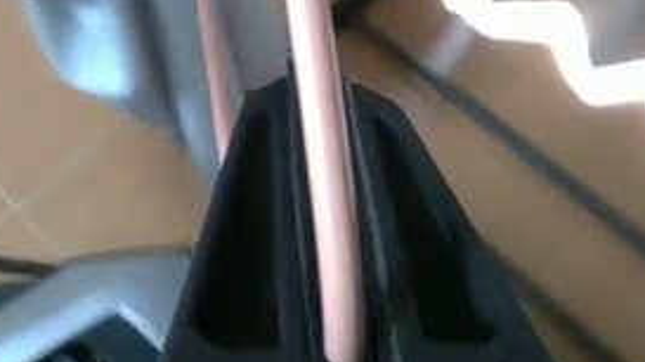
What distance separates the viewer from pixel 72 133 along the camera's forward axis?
114.0cm

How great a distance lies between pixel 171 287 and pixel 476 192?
507mm

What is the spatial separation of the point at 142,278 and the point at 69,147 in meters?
0.417

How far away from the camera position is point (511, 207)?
1113 millimetres

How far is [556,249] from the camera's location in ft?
3.578

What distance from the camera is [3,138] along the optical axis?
1137 mm

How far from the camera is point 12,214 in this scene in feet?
3.613

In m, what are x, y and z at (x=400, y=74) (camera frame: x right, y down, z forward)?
(0.116, -0.164, 1.187)

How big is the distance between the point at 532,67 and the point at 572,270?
1.012 feet

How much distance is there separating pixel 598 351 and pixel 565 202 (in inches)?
8.05

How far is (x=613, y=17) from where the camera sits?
1087 mm

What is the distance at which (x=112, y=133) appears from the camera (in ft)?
3.748

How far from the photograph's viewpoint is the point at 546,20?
1165 millimetres

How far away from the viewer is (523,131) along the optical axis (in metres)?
1.144

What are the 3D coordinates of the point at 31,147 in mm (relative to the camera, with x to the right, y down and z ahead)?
(-443, -50, 1133)

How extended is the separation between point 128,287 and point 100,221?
33.1 cm

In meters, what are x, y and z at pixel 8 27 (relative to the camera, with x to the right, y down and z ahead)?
(-0.513, -0.250, 1.199)
